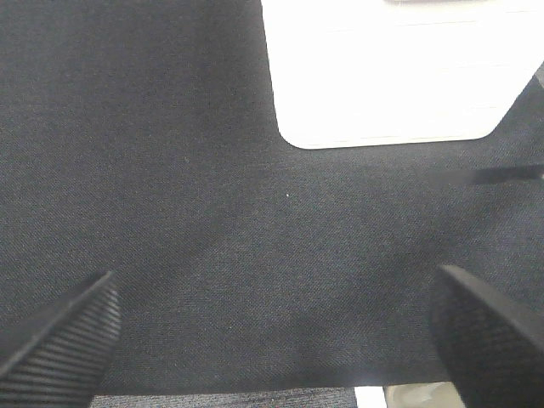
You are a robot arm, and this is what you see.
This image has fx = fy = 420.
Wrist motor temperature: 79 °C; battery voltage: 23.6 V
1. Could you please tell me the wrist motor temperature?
The wrist motor temperature is 79 °C.
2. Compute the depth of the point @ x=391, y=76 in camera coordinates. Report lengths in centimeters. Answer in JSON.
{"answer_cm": 34.1}
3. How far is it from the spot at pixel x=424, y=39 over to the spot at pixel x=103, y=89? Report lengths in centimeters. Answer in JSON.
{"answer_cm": 34.4}
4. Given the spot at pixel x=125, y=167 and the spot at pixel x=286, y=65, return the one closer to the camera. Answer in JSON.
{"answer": "spot at pixel x=286, y=65"}
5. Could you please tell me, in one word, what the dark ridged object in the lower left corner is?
Gripper
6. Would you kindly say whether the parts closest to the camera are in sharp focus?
No, the parts closest to the camera look blurry.
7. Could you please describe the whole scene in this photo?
A dark, woven-textured surface fills most of the view, with part of a white object with rounded corners at the top. Two dark, blurry gripper fingers, at least one of them ridged, reach in from the lower corners. A strip of grey and some pale items are visible beyond the surface along the bottom edge.
